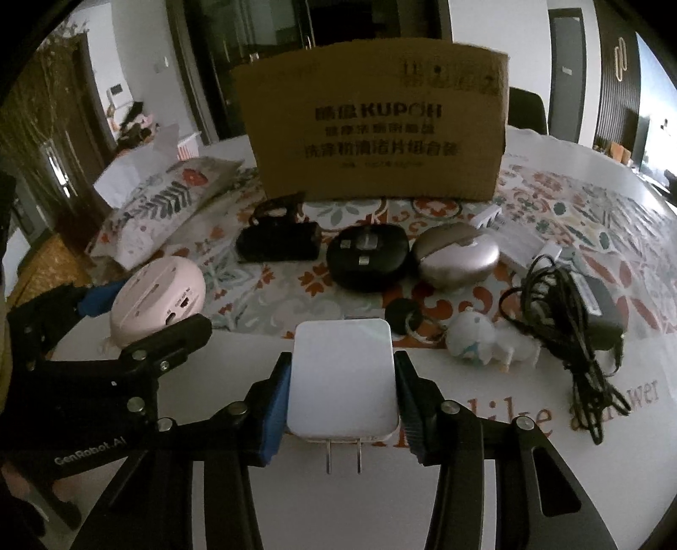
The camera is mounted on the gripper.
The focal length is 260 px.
> How far off is the white plug seen at [343, 377] from whoever took this picture? Roughly is fine.
10 centimeters
> How far off is the disc seen at [368, 256] from whoever took this picture? Roughly is fine.
15 centimeters
> How far off is the clip seen at [277, 241] from whoever took this picture? Roughly is fine.
19 centimeters
> How far off is the surface at [156, 153] from whoever took this picture? Roughly is fine.
23 centimeters
> How far off is the pillow seen at [169, 207] from whoever took this picture? Roughly is fine.
24 centimeters
> How far off is the surface at [405, 500] from whoever took this picture? Roughly is fine.
9 centimeters
> What depth does the camera see the toy seen at [474, 339] at? Roughly is fine.
11 centimeters
> What distance separates the case seen at [455, 256] from the camera? Roughly is fine.
14 centimeters
